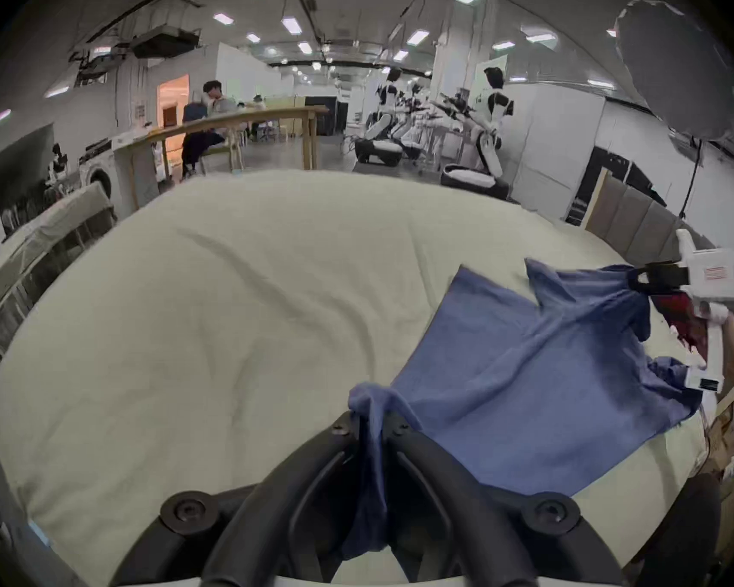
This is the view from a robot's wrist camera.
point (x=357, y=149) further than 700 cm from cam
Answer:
No
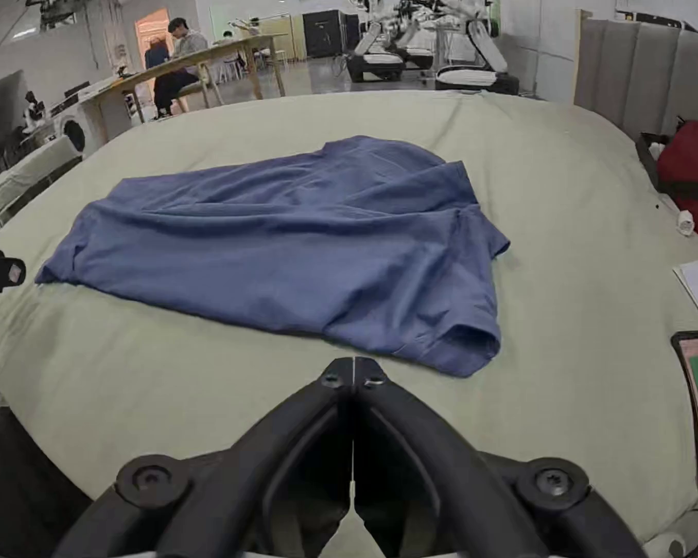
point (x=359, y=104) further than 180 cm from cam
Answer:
No
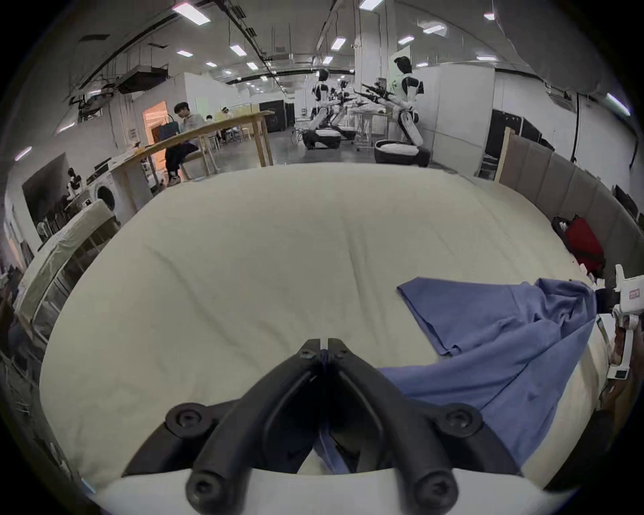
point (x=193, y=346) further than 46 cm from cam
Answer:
No
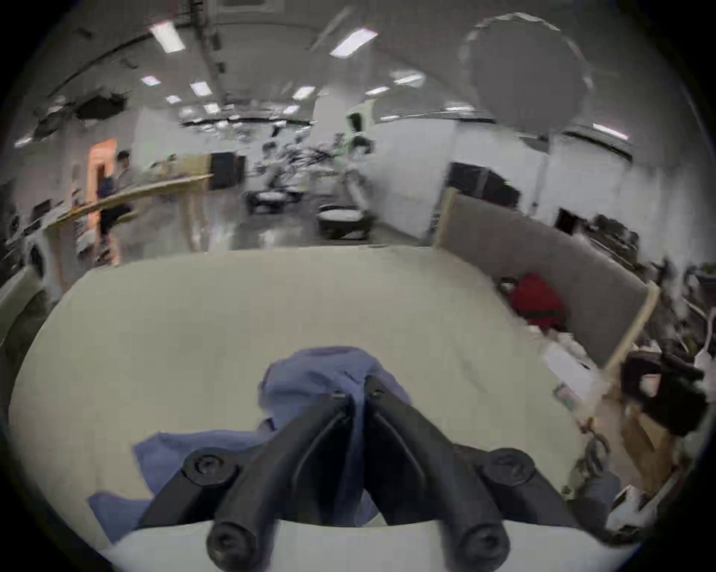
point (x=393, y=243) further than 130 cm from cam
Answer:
Yes
